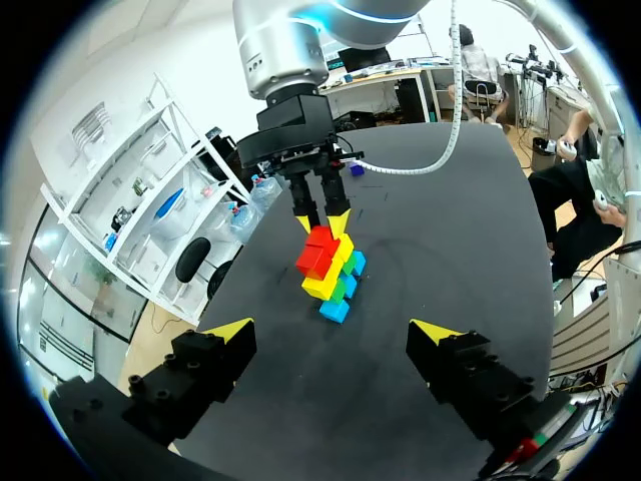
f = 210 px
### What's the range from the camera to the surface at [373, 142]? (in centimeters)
I'd say 62.5 centimeters.

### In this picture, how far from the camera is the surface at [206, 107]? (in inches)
Approximately 61.3 inches.

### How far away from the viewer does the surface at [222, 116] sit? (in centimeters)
Approximately 173.9 centimeters.

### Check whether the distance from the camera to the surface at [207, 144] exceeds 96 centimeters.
yes

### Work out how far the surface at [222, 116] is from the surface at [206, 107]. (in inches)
The distance is about 8.8 inches.

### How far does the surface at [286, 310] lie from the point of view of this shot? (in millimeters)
It's about 365 millimeters away.

